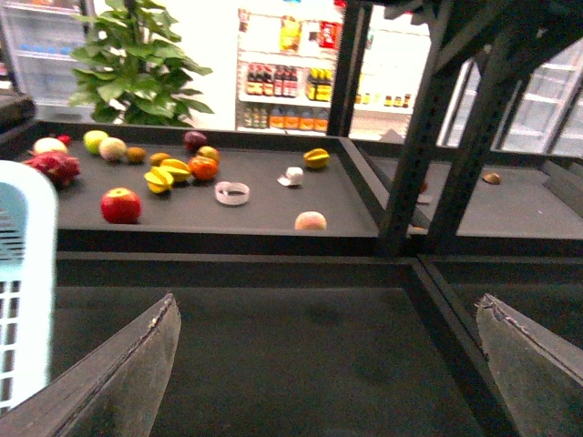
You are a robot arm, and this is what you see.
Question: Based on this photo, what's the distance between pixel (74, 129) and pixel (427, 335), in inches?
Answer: 54.1 inches

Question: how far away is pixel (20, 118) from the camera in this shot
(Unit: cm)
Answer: 125.9 centimetres

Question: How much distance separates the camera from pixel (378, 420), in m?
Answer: 0.535 metres

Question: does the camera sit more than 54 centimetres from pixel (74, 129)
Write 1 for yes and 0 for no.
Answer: 1

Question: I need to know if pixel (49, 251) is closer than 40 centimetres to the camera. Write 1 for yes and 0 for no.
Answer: 1

